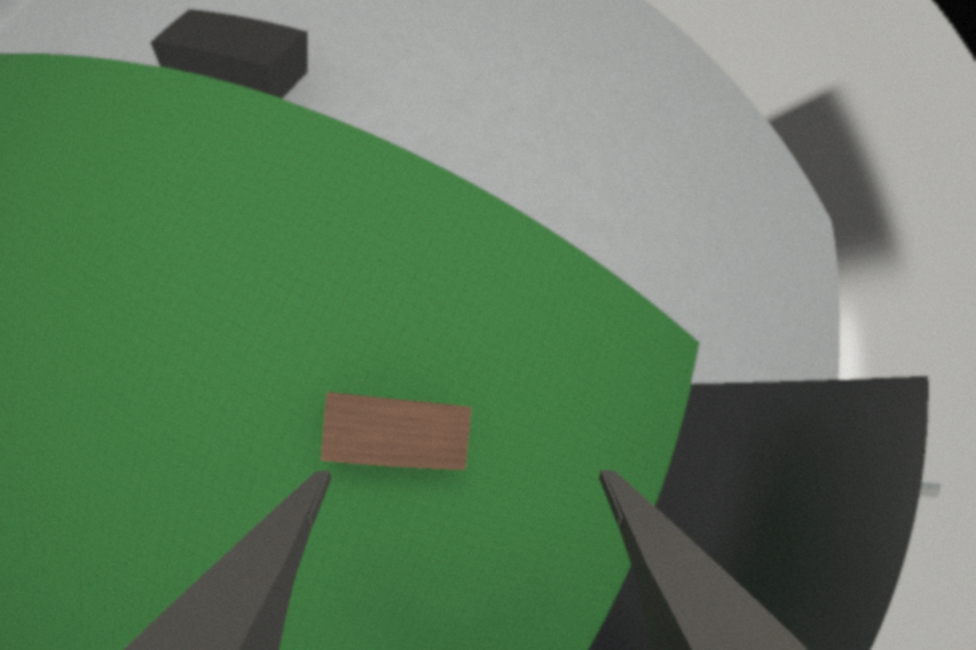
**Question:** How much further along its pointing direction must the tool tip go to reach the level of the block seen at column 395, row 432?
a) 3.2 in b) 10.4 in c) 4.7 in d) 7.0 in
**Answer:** c

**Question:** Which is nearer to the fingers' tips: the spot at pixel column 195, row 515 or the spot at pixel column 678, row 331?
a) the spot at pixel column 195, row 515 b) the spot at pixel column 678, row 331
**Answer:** a

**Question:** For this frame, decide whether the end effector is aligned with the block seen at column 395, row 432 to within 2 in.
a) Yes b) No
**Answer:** b

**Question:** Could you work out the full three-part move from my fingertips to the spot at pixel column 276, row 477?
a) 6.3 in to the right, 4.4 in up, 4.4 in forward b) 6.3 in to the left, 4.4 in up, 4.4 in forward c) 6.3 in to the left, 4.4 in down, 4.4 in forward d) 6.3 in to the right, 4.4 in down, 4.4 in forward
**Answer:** c

